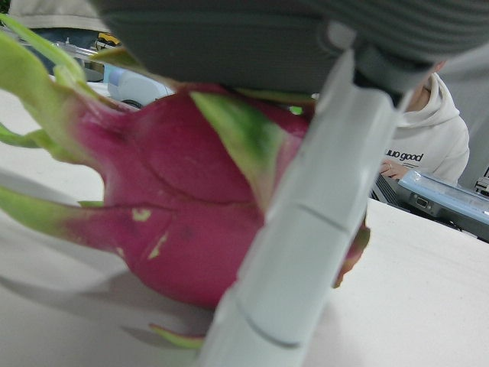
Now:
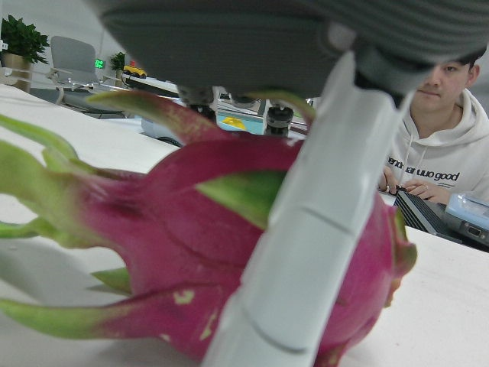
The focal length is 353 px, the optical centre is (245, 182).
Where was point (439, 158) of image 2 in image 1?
[405, 139]
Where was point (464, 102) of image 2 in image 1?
[432, 86]
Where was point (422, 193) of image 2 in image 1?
[386, 172]
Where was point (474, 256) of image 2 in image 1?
[414, 221]
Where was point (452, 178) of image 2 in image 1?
[416, 159]
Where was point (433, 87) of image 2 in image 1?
hidden
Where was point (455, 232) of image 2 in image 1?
[405, 203]
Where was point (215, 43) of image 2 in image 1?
on the gripper
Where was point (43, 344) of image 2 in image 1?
out of view
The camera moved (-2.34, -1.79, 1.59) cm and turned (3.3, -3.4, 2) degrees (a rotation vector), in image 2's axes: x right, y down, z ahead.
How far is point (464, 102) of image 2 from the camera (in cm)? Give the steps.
In image 1: (432, 86)
Lens distortion: small
With the camera's turn undone = (432, 86) rotated by (-3.3, 3.4, -2) degrees = (453, 98)
Parallax in x = 453 - 464 = -11 px
Pixels from centre = 453 - 245 = 208 px
Depth = (focal length × move right - pixels from centre × move ahead) / parallax = (353 × (-2.34) - 208 × 1.59) / (-11) = (-826.02 - 330.72) / (-11) = -1156.74 / (-11) = 105.2 cm
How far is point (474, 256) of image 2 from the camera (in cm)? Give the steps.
In image 1: (414, 221)
Lens distortion: small
With the camera's turn undone = (414, 221) rotated by (-3.3, 3.4, -2) degrees = (444, 237)
Parallax in x = 444 - 474 = -30 px
Pixels from centre = 444 - 245 = 199 px
Depth = (focal length × move right - pixels from centre × move ahead) / parallax = (353 × (-2.34) - 199 × 1.59) / (-30) = (-826.02 - 316.41) / (-30) = -1142.43 / (-30) = 38.1 cm
